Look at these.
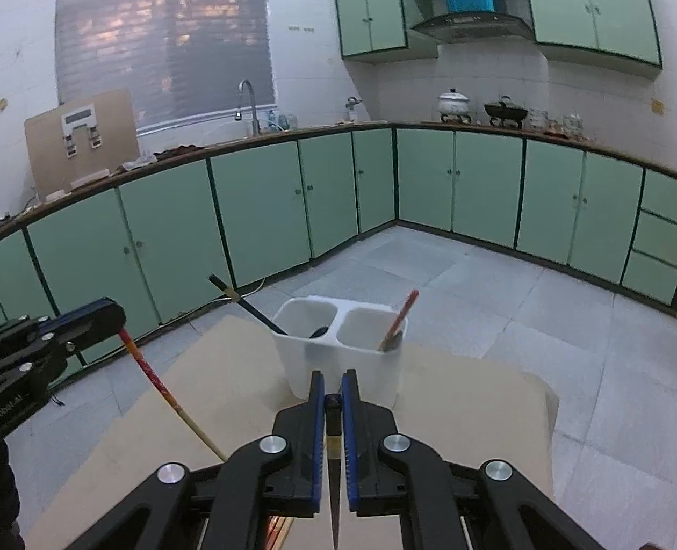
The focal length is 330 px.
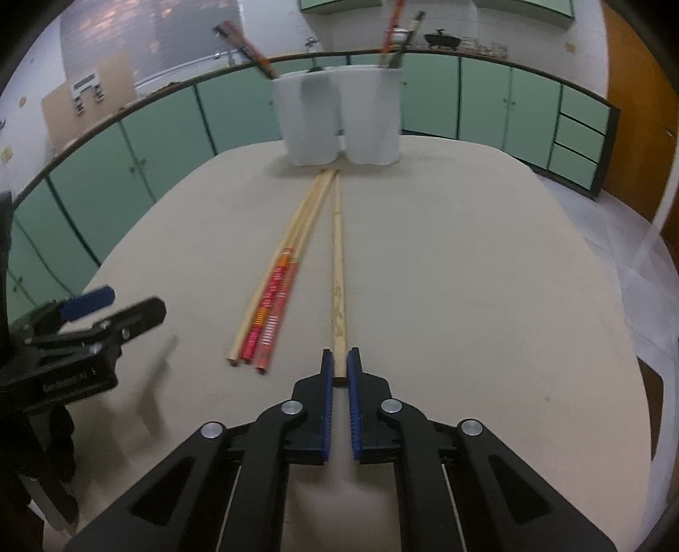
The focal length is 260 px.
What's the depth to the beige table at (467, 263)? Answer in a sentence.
From the viewpoint of this photo, the beige table at (467, 263) is 17 cm away.

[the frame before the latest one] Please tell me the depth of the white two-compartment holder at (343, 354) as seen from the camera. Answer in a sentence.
The distance between the lens and the white two-compartment holder at (343, 354) is 34 cm.

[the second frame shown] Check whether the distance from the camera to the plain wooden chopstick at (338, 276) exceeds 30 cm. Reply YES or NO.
NO

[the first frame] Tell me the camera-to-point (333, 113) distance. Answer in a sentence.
The distance from the camera to point (333, 113) is 240 cm.

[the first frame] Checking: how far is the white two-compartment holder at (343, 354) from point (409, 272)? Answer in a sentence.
Measured in 3D, the distance from the white two-compartment holder at (343, 354) to point (409, 272) is 150 cm.

